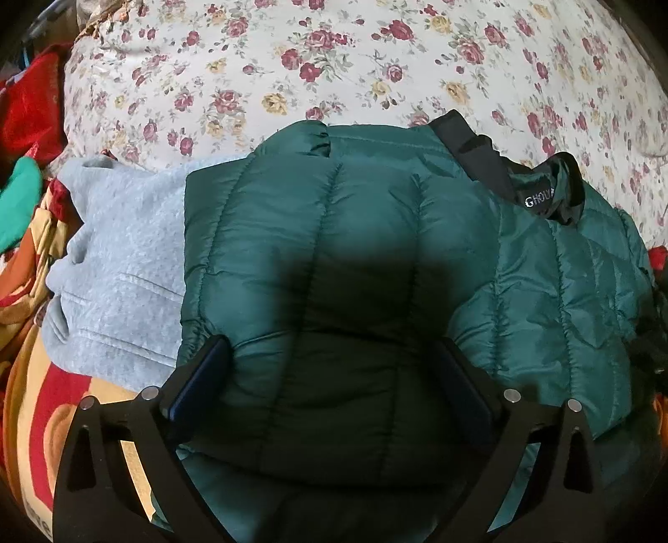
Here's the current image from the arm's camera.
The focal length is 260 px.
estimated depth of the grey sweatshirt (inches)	5.5
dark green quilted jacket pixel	(334, 234)
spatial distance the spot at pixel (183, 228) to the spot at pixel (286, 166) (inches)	3.6
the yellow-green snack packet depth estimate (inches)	Not in this picture.
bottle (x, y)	Not in this picture.
